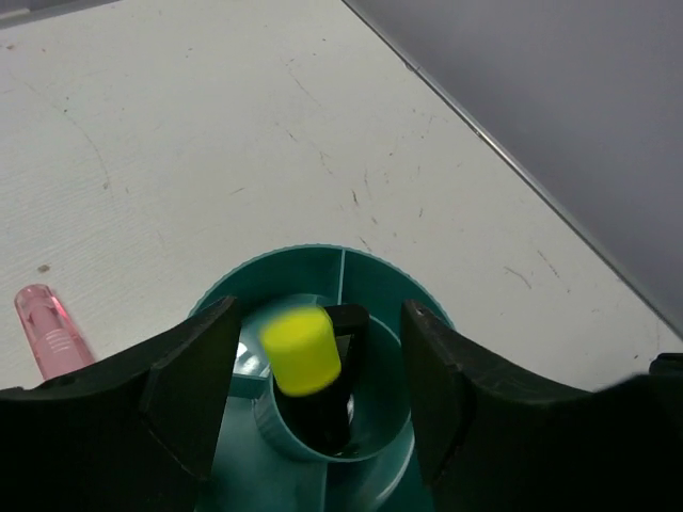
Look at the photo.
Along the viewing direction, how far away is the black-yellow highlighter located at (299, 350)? about 15.5cm
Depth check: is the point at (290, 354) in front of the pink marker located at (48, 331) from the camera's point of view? yes
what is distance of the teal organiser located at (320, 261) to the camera about 23.5cm
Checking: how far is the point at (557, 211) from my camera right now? about 42.1cm
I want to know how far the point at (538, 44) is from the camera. about 39.5cm
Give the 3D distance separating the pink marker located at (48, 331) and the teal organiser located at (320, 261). about 17.8cm
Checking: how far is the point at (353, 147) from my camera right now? about 38.3cm
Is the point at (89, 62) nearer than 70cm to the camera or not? yes
